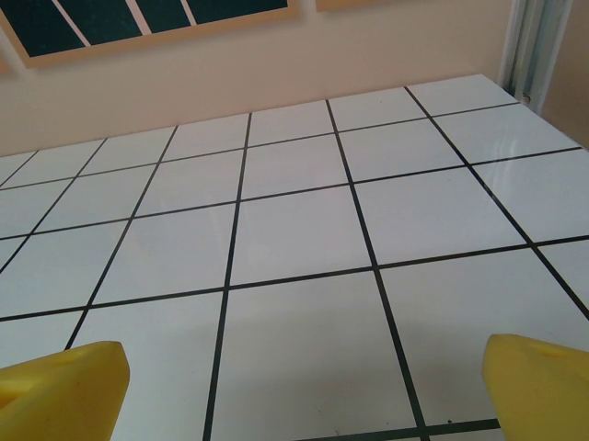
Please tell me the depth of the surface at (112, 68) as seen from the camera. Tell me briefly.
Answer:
Close to 44 centimetres.
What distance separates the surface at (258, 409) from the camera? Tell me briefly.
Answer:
About 18 centimetres from the camera.
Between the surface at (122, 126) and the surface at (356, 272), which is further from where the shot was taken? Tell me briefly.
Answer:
The surface at (122, 126), by depth.
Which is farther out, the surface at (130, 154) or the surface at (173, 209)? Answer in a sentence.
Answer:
The surface at (130, 154), it's more distant.
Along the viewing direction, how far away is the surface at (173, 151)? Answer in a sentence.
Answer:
I'd say 42 centimetres.
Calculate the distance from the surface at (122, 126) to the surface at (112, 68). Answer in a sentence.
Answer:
They're about 7 centimetres apart.
